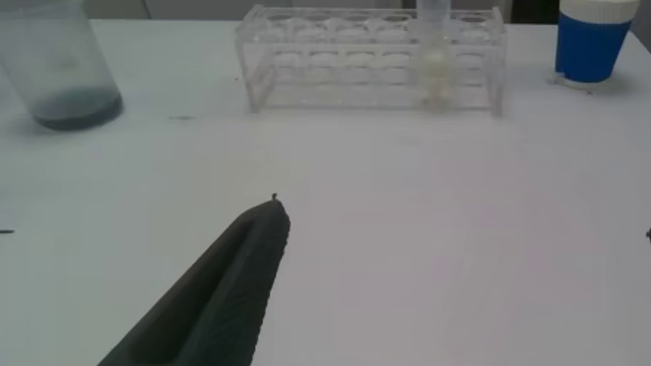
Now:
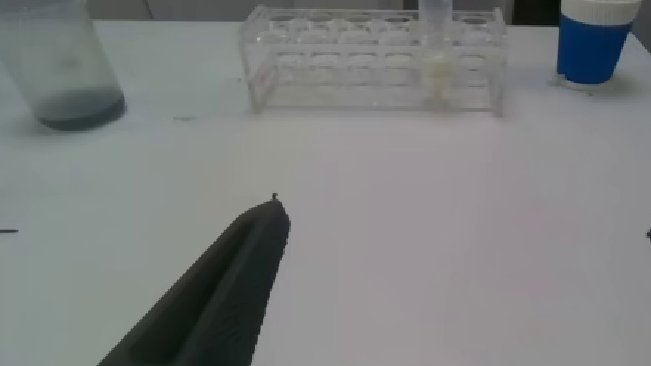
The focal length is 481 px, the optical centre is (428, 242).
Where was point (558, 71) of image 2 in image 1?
[557, 70]
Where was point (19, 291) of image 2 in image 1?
[16, 292]
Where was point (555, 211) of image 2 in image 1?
[554, 211]
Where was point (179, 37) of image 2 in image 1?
[177, 36]
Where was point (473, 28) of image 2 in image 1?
[471, 27]
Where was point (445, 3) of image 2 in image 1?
[443, 2]
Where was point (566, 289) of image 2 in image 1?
[565, 289]
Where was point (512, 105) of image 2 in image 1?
[511, 104]
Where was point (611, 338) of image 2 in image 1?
[610, 338]
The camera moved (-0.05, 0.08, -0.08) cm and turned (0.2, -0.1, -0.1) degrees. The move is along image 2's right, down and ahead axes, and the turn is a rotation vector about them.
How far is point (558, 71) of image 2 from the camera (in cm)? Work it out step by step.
In image 1: (557, 70)
Lens distortion: small
Without the rotation = (557, 70) rotated by (-0.2, 0.1, 0.1) degrees = (558, 72)
Parallax in y = 72 − 71 = 1 px, too small to triangulate
Depth ≈ 50.5 cm
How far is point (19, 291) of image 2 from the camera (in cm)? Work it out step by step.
In image 1: (16, 292)
Lens distortion: small
Without the rotation = (16, 292) rotated by (-0.2, 0.1, 0.1) degrees = (17, 293)
Parallax in x = 17 − 19 = -2 px, too small to triangulate
Depth ≈ 29.1 cm
